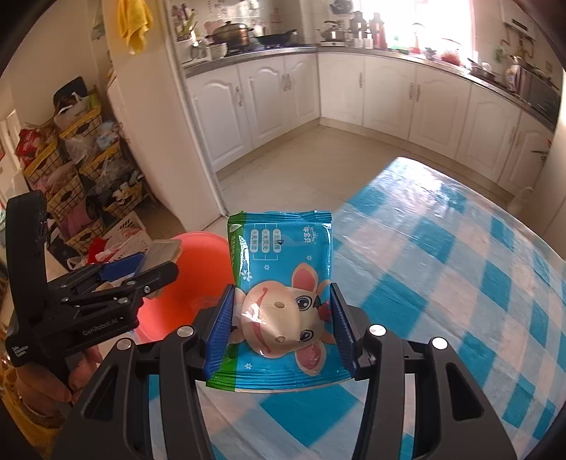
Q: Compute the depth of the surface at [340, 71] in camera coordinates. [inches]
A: 53.2 in.
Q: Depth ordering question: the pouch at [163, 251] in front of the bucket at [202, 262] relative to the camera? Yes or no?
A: Yes.
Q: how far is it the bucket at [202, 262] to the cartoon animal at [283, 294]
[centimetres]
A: 32.6 cm.
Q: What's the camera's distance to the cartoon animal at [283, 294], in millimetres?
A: 114 mm.
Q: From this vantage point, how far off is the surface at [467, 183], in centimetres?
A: 114.4 cm.
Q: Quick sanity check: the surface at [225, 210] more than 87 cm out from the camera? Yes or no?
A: Yes.
